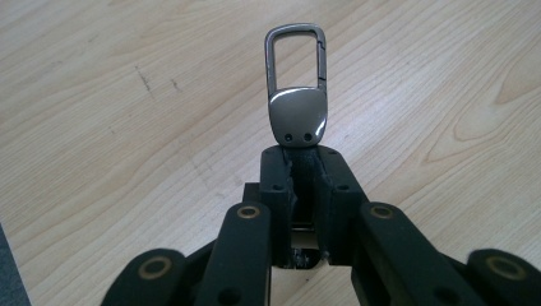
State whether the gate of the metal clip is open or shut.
The gate of the clip is shut.

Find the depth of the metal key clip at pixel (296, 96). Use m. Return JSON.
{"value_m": 0.105}

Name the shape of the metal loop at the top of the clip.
A rounded rectangle

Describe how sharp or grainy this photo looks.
The photo is somewhat soft and grainy, but the main objects are clear.

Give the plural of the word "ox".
Oxen

